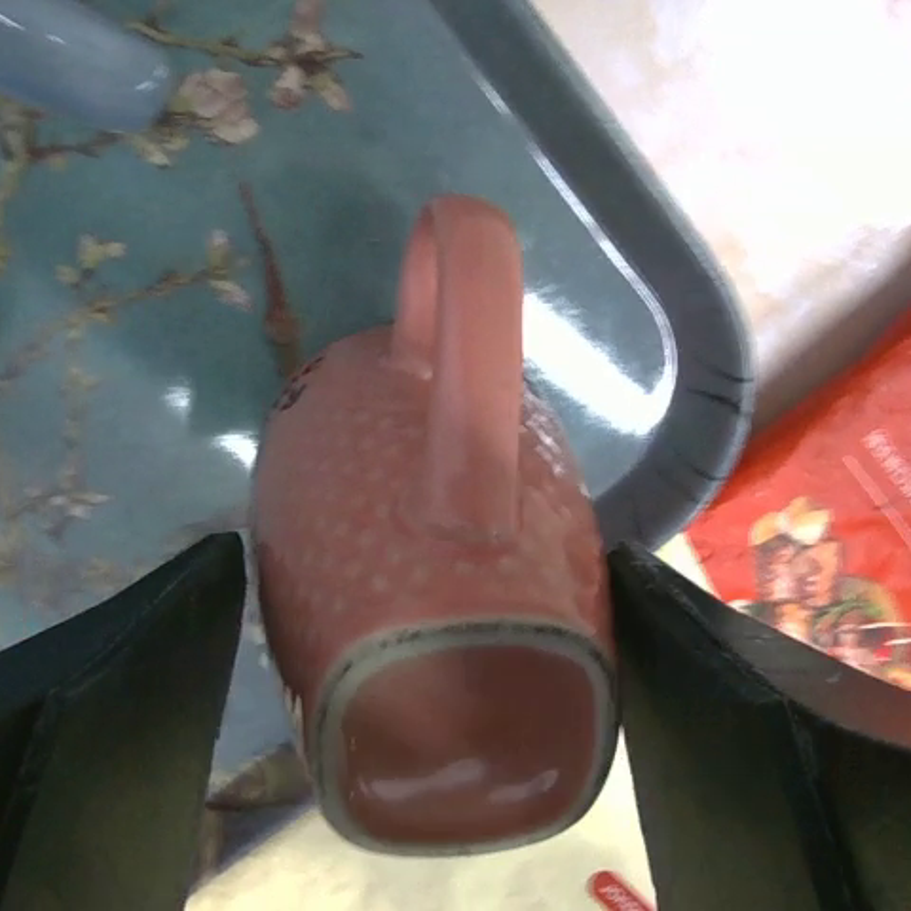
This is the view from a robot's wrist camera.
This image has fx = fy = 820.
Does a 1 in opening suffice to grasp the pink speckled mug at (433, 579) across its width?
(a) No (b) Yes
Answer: (a) No
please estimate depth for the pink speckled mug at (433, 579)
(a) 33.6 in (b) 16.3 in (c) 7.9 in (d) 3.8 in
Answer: (d) 3.8 in
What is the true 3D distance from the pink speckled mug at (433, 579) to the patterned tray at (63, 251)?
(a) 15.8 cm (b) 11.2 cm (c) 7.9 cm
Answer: (b) 11.2 cm
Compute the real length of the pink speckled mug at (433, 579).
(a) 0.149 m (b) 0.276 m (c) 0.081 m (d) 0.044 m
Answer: (c) 0.081 m
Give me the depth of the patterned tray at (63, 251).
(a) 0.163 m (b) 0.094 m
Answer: (a) 0.163 m
